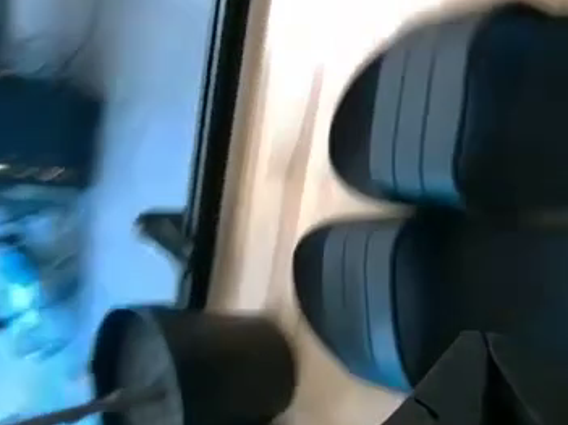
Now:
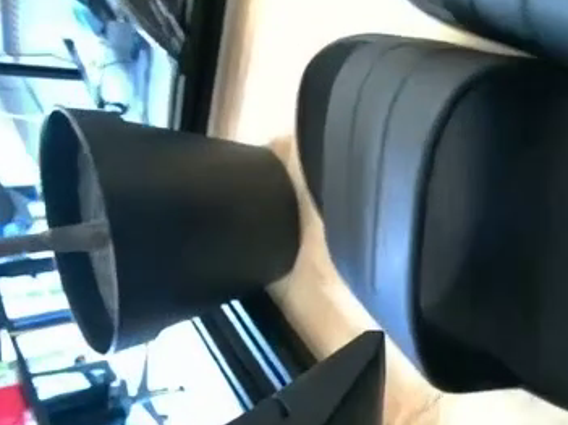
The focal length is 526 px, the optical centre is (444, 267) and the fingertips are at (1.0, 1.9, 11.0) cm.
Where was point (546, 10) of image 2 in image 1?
[434, 189]
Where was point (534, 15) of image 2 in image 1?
[430, 192]
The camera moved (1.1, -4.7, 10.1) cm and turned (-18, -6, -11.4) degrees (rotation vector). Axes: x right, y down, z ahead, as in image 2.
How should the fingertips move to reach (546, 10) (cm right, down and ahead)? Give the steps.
Match in image 1: (434, 189)
Lens distortion: small, but the point shifts too little to triangulate reliably
Depth by eye ≈ 10.9 cm
Right of the camera = (x − centre x) × depth ÷ focal length = (546 − 444) × 10.9 ÷ 526 = 2.1 cm
Down from the camera = (y − centre y) × depth ÷ focal length = (10 − 267) × 10.9 ÷ 526 = -5.3 cm
Offset = (right, down, depth) − fingertips = (2.1, -5.3, 10.9) − (1.0, 1.9, 11.0) = (1.1, -7.2, -0.1) cm
Between the fingers? no
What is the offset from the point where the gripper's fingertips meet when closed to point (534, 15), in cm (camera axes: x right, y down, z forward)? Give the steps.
Match in image 1: (430, 192)
Lens distortion: small, but the point shifts too little to triangulate reliably
Depth by eye ≈ 11.2 cm
Right of the camera = (x − centre x) × depth ÷ focal length = (534 − 444) × 11.2 ÷ 526 = 1.9 cm
Down from the camera = (y − centre y) × depth ÷ focal length = (15 − 267) × 11.2 ÷ 526 = -5.4 cm
Offset = (right, down, depth) − fingertips = (1.9, -5.4, 11.2) − (1.0, 1.9, 11.0) = (0.9, -7.3, 0.2) cm
Between the fingers? no
